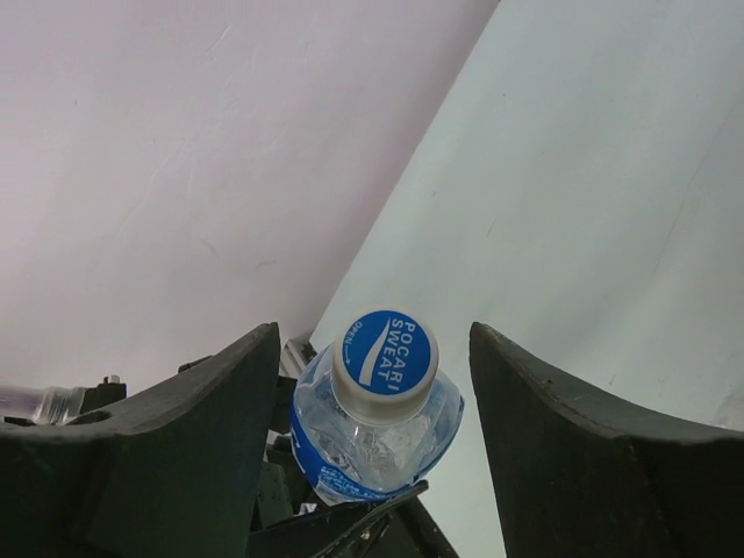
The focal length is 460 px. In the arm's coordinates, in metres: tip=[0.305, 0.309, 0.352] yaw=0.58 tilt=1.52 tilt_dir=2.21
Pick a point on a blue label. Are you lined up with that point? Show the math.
Blue label: pixel (386, 348)
Where the gripper would land if it went straight down: (375, 334)
Offset right in the picture ~ 0.000 m
Offset up in the picture ~ -0.004 m
Picture right, in the arm's axes = (cos(yaw), sin(yaw)) = (cos(0.58), sin(0.58)) = (0.836, 0.548)
Picture up, in the arm's axes = (-sin(yaw), cos(yaw)) = (-0.548, 0.836)
Move = offset right * picture right + offset up * picture up = 0.000 * (0.836, 0.548) + (-0.004) * (-0.548, 0.836) = (0.002, -0.003) m
Goal = tip + move = (0.305, 0.309) + (0.002, -0.003) = (0.307, 0.306) m
Length of the move = sqrt(0.002**2 + (-0.003)**2) = 0.004 m
Lined up (within 0.02 m)? 0.004 < 0.02, so yes
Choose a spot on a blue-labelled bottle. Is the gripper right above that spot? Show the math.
Blue-labelled bottle: pixel (376, 406)
Where the gripper would land if it went straight down: (375, 334)
Offset right in the picture ~ -0.014 m
Offset up in the picture ~ -0.018 m
Picture right, in the arm's axes = (cos(yaw), sin(yaw)) = (cos(0.58), sin(0.58)) = (0.836, 0.548)
Picture up, in the arm's axes = (-sin(yaw), cos(yaw)) = (-0.548, 0.836)
Move = offset right * picture right + offset up * picture up = -0.014 * (0.836, 0.548) + (-0.018) * (-0.548, 0.836) = (-0.002, -0.023) m
Goal = tip + move = (0.305, 0.309) + (-0.002, -0.023) = (0.303, 0.286) m
Length of the move = sqrt((-0.002)**2 + (-0.023)**2) = 0.023 m
Lined up (within 0.02 m)? 0.023 >= 0.02, so no
